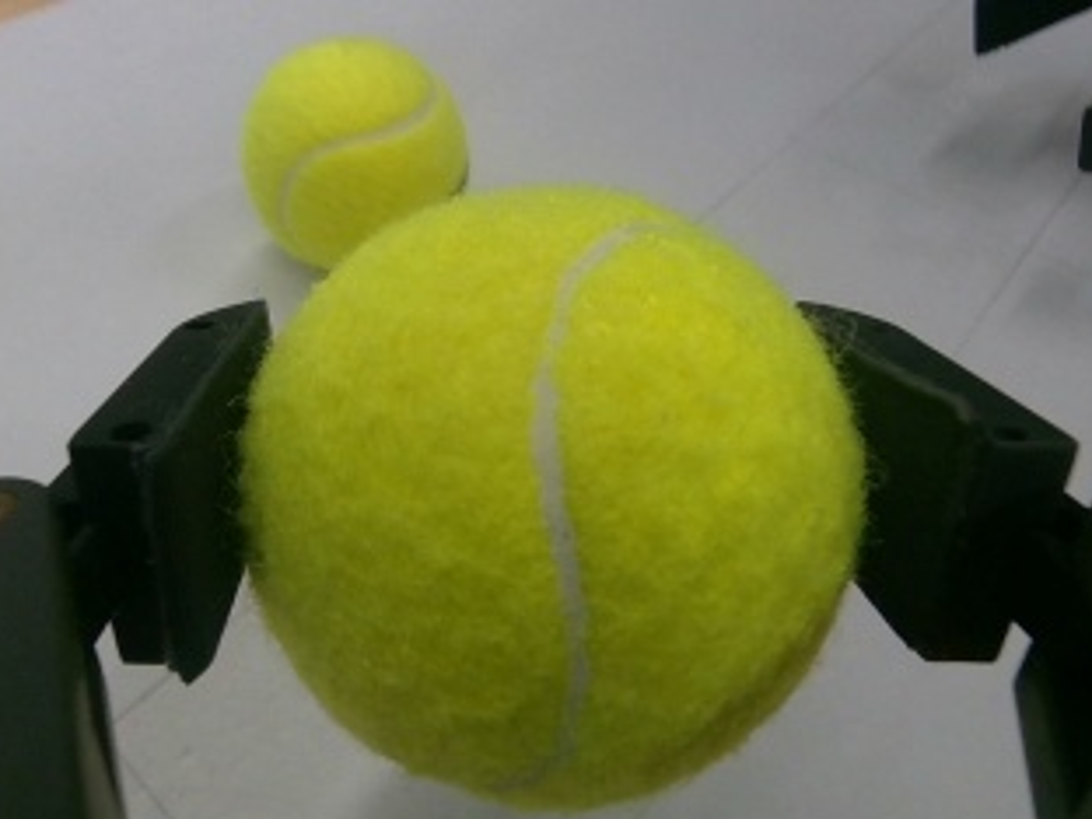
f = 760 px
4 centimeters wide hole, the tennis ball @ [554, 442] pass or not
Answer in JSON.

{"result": false}

